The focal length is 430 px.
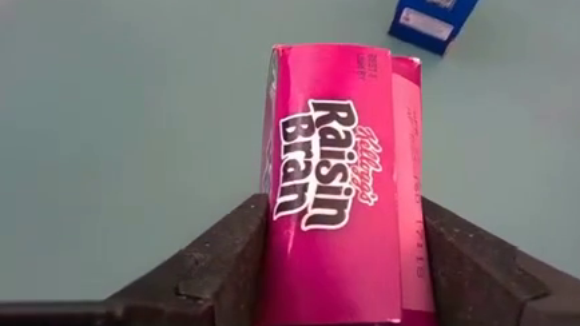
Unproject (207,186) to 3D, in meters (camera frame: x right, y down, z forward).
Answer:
(-0.045, 0.013, 0.241)

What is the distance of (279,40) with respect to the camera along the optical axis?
11.37 inches

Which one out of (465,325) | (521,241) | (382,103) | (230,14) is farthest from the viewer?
(230,14)

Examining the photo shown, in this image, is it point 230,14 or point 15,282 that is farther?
point 230,14

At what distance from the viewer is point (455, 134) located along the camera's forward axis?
266mm

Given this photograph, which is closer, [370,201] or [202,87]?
[370,201]

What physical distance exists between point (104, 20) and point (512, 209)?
28.3cm

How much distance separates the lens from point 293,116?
9.6 cm

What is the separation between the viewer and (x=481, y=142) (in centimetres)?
26.4

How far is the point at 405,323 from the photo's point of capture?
7.9 centimetres

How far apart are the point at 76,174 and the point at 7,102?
0.068 meters

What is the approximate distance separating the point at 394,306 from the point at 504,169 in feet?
0.691

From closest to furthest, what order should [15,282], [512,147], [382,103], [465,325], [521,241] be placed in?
[465,325], [382,103], [15,282], [521,241], [512,147]

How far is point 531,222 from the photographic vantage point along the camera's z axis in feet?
0.799

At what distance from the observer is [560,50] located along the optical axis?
302 millimetres

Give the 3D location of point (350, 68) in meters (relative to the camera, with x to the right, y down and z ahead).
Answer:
(0.014, -0.022, 0.100)

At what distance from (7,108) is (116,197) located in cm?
9.1

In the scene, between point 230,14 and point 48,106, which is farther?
point 230,14

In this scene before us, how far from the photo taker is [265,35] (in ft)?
0.953

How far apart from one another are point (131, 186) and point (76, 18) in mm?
133

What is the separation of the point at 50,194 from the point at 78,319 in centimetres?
22.6

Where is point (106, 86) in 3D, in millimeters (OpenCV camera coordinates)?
(-113, -47, 265)

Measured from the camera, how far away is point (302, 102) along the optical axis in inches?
3.81
